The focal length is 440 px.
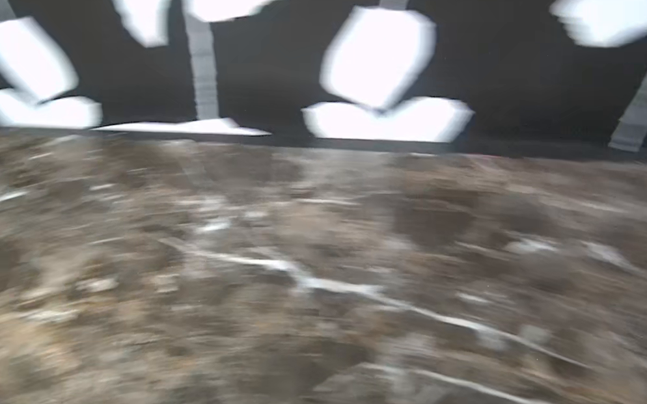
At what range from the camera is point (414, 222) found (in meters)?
0.396

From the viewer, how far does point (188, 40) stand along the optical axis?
41.5 cm

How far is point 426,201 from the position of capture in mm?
412

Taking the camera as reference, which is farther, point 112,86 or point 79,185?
point 112,86

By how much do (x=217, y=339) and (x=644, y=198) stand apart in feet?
1.187

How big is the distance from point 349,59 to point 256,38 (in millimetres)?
88

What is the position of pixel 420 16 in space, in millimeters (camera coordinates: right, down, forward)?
(74, -141, 402)

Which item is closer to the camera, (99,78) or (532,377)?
(532,377)

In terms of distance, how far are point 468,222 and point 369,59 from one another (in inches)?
6.28

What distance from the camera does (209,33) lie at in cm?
40.9

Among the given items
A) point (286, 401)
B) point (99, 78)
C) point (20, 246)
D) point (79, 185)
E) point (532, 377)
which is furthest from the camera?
point (99, 78)

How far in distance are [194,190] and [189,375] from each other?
0.170 m

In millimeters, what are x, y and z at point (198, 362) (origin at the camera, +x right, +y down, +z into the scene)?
(-91, 110, 301)

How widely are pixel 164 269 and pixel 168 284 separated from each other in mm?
16

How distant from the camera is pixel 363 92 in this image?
0.453 meters

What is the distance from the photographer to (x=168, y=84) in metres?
0.449

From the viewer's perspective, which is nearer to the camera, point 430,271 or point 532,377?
point 532,377

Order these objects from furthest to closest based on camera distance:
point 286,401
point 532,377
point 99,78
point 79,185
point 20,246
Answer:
point 99,78 > point 79,185 > point 20,246 > point 532,377 > point 286,401

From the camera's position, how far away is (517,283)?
364 millimetres

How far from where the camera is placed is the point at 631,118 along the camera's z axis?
470mm

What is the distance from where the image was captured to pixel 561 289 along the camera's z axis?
365mm

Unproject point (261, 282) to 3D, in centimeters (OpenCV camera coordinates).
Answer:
(-5.2, 6.1, 34.7)

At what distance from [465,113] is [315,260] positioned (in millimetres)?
211
